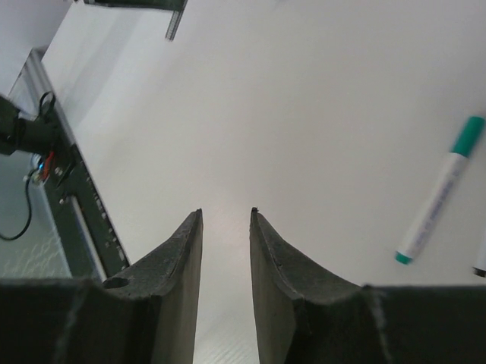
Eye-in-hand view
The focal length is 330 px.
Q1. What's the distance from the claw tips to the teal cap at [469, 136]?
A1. 20.7 centimetres

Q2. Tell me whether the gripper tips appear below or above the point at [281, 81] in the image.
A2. below

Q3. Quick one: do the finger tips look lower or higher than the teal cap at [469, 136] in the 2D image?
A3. lower

